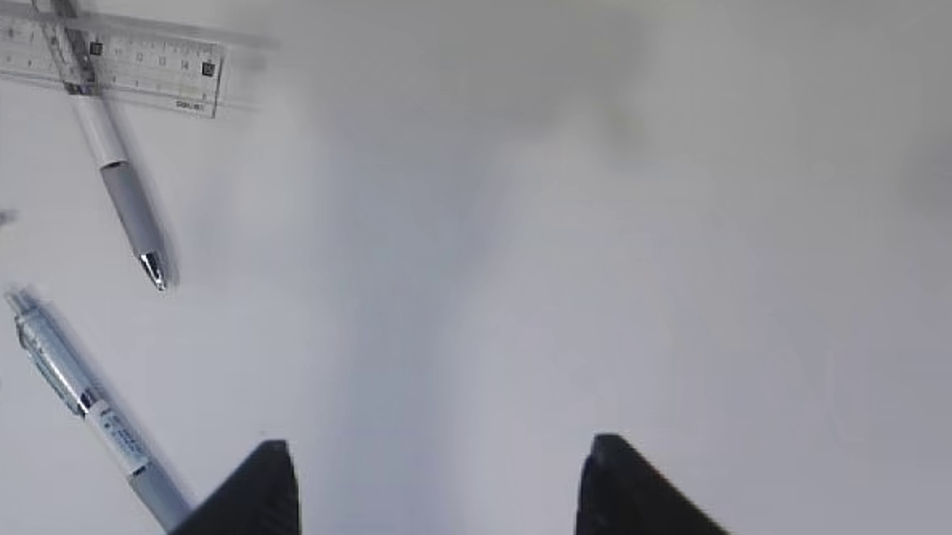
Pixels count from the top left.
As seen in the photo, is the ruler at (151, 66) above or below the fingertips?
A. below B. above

B.

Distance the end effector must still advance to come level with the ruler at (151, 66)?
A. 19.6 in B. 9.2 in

B.

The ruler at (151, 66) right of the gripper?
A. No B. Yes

A.

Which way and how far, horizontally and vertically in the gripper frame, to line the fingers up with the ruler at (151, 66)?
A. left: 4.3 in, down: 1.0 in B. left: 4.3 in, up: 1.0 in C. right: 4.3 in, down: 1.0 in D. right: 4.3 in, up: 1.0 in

B.

